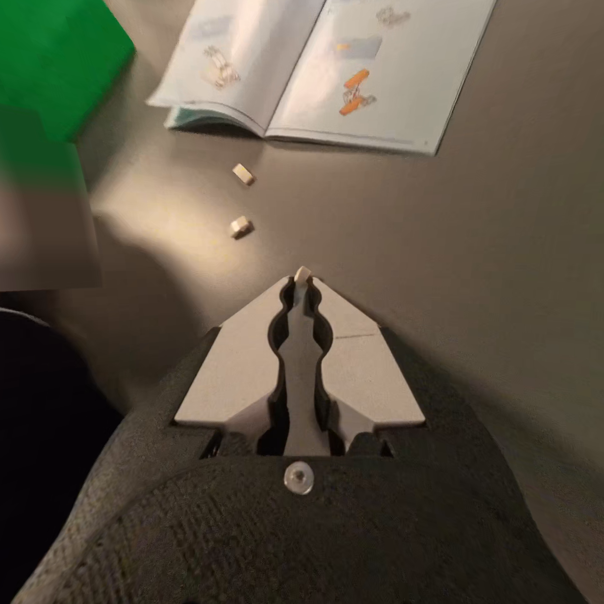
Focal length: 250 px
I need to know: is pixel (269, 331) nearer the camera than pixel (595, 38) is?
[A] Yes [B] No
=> [A] Yes
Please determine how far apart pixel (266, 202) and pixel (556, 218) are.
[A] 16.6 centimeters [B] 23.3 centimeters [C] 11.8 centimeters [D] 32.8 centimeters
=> [A] 16.6 centimeters
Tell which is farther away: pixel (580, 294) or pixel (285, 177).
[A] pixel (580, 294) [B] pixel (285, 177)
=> [B] pixel (285, 177)
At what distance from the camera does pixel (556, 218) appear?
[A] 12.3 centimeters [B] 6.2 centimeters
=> [A] 12.3 centimeters
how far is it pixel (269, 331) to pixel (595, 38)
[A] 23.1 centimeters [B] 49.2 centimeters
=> [A] 23.1 centimeters
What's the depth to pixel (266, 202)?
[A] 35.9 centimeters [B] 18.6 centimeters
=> [B] 18.6 centimeters
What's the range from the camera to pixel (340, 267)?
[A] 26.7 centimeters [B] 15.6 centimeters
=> [B] 15.6 centimeters
